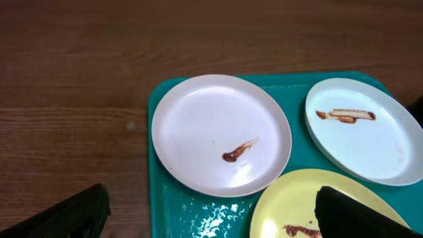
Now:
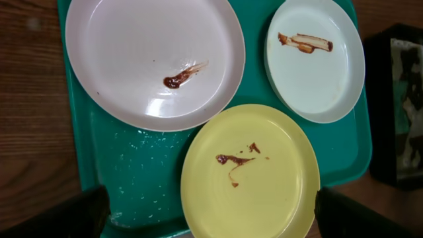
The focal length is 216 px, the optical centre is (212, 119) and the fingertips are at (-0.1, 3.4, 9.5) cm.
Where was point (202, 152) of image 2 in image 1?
[268, 221]
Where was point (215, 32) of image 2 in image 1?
[260, 116]
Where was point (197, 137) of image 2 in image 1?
[259, 204]
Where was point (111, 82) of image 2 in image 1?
[181, 159]
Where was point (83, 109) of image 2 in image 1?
[158, 183]
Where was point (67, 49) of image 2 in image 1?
[152, 137]
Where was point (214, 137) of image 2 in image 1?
[277, 205]
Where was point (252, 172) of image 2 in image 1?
out of view
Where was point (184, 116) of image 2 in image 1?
[244, 185]
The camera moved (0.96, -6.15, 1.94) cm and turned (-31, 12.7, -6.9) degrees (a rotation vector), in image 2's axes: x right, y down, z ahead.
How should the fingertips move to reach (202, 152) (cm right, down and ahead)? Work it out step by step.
Same point in image 1: (268, 221)
Lens distortion: small
With the camera's turn undone = (268, 221) rotated by (31, -12.7, 6.9) degrees = (211, 99)
Parallax in y = 99 − 152 = -53 px
Pixels from centre = 99 − 119 = -20 px
Depth = (focal length × move down − pixels from centre × move ahead) / parallax = (216 × (-6.15) − (-20) × 1.94) / (-53) = (-1328.4 − (-38.8)) / (-53) = -1289.6 / (-53) = 24.3 cm
Right of the camera = (x − centre x) × depth / focal length = (202 − 212) × 24.3 / 216 = -1.1 cm
Down from the camera = (y − centre y) × depth / focal length = (152 − 119) × 24.3 / 216 = 3.7 cm
From the fingertips = (right, down, depth) − fingertips = (-1.1, 3.7, 24.3) − (-0.1, 3.4, 9.5) = (-1.0, 0.3, 14.8) cm
Between the fingers? no
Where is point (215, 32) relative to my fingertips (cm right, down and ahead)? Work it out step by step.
Same point in image 1: (260, 116)
Lens distortion: small
With the camera's turn undone = (260, 116) rotated by (31, -12.7, 6.9) degrees = (222, -9)
Parallax in y = -9 − 32 = -41 px
Pixels from centre = -9 − 119 = -128 px
Depth = (focal length × move down − pixels from centre × move ahead) / parallax = (216 × (-6.15) − (-128) × 1.94) / (-41) = (-1328.4 − (-248.32)) / (-41) = -1080.08 / (-41) = 26.3 cm
Right of the camera = (x − centre x) × depth / focal length = (215 − 212) × 26.3 / 216 = 0.4 cm
Down from the camera = (y − centre y) × depth / focal length = (32 − 119) × 26.3 / 216 = -10.6 cm
From the fingertips = (right, down, depth) − fingertips = (0.4, -10.6, 26.3) − (-0.1, 3.4, 9.5) = (0.5, -14.0, 16.8) cm
Between the fingers? no
